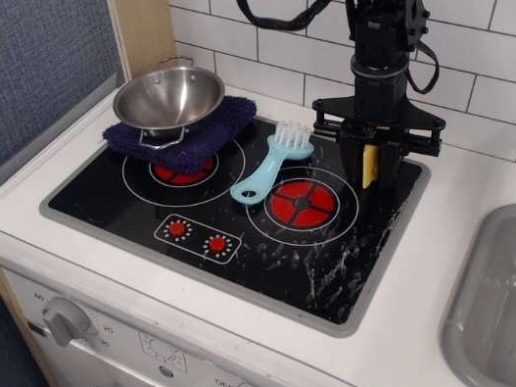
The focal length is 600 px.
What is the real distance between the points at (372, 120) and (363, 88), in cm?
2.8
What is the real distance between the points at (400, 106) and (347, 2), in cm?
10.0
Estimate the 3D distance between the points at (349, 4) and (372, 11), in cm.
2.1
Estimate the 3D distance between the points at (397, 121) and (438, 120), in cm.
3.0
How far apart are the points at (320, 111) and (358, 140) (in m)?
0.039
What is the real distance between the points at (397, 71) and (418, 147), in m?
0.069
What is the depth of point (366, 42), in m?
0.411
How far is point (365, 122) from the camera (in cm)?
45.4
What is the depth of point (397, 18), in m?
0.402
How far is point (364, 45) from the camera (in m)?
0.414
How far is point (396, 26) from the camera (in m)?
0.395
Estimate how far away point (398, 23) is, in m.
0.397
